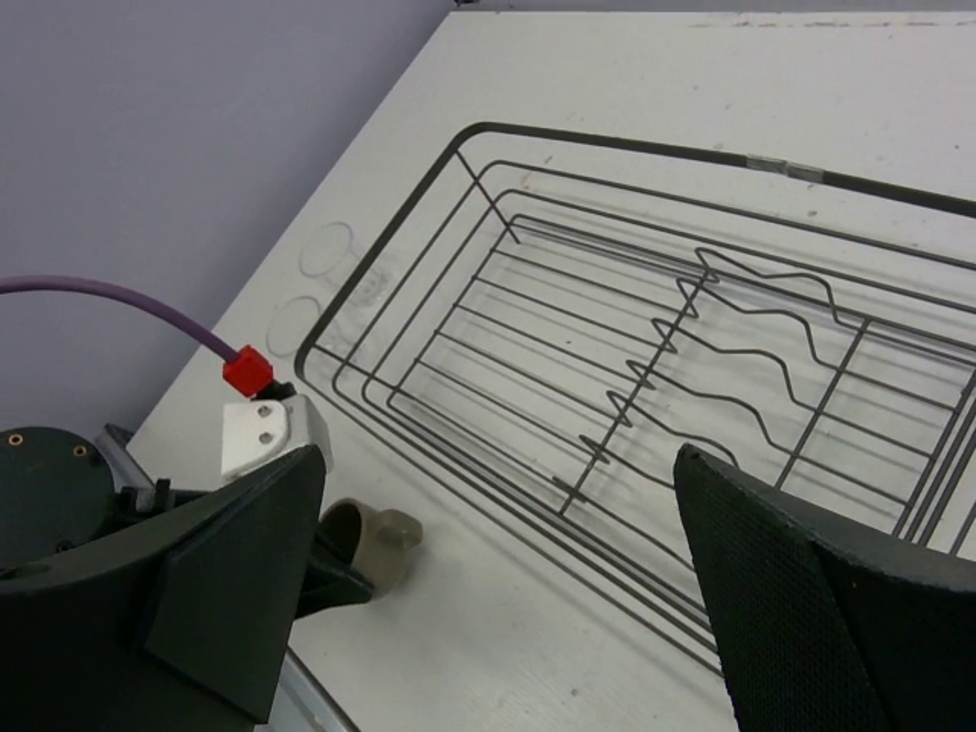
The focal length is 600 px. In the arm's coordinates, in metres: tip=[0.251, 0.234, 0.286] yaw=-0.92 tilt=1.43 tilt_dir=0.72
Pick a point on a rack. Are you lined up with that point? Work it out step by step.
Rack: at (598, 304)
Spot straight below the gripper: (695, 610)
Gap right in the picture ≈ -0.037 m
Gap up in the picture ≈ 0.234 m
Picture right, in the arm's axes = (cos(yaw), sin(yaw)) = (cos(-0.92), sin(-0.92)) = (0.606, -0.796)
Picture up, in the arm's axes = (-sin(yaw), cos(yaw)) = (0.796, 0.606)
Move = gap right · picture right + gap up · picture up = -0.037 · (0.606, -0.796) + 0.234 · (0.796, 0.606) = (0.164, 0.171) m
New position = tip + move = (0.251, 0.234) + (0.164, 0.171) = (0.415, 0.405) m
Length of the move = √(0.164² + 0.171²) = 0.237 m
Lined up (within 0.02 m)? 0.237 ≥ 0.02, so no
